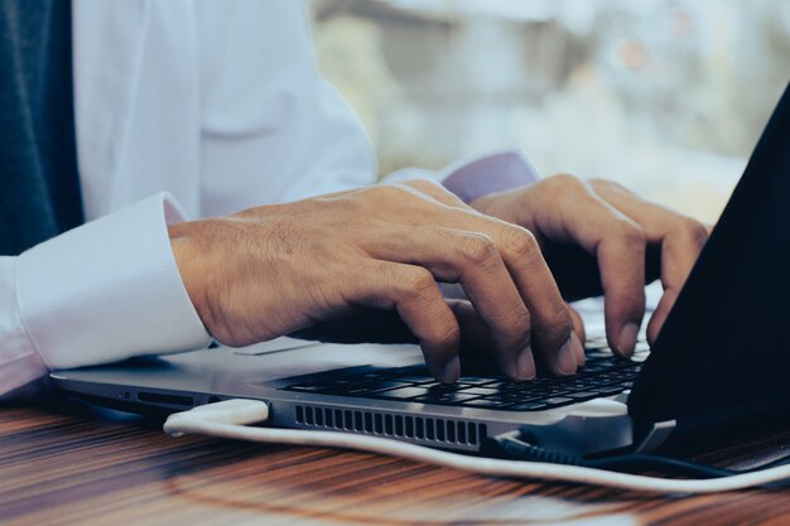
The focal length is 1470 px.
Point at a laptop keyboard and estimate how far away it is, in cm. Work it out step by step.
Location: (487, 387)
Endpoints: (283, 387), (636, 375)
Size in pixels = sqrt((636 - 283)^2 + (387 - 375)^2) = 353 px
True size: about 13.8 cm
Distance = focal length * true size / size in pixels = 1470 * 13.8 / 353 = 57.5 cm
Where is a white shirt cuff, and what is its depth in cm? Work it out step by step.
Location: (107, 289)
Endpoints: (22, 319), (176, 266)
Size in pixels = sqrt((176 - 22)^2 + (319 - 266)^2) = 163 px
True size: about 7.1 cm
Distance = focal length * true size / size in pixels = 1470 * 7.1 / 163 = 64.0 cm
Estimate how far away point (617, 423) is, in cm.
50.5
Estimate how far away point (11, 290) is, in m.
0.656
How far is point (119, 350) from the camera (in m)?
0.646
